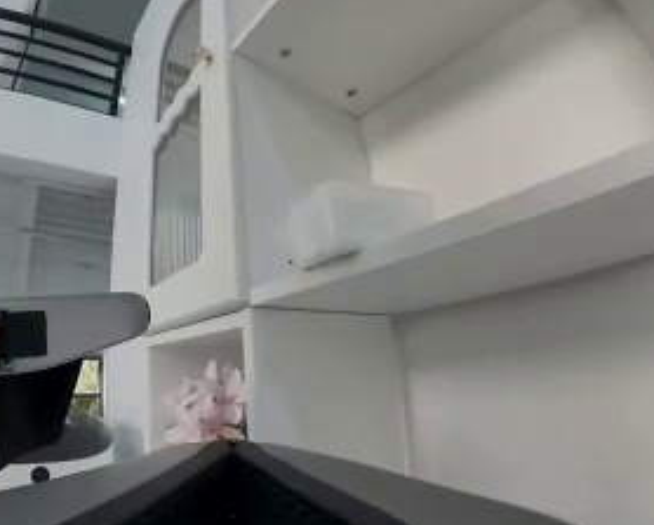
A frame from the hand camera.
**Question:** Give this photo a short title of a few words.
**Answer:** White shelves and pink flowers

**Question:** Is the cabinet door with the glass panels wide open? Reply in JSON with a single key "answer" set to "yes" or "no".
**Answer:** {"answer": "no"}

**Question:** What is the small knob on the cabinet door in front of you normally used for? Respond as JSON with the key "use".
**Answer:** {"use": "pulling the door open and pushing it closed"}

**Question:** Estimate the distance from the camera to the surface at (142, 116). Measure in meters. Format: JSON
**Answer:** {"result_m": 1.536}

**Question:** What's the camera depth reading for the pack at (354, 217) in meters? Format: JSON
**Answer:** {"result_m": 0.239}

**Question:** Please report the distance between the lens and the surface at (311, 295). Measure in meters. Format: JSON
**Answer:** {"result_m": 0.295}

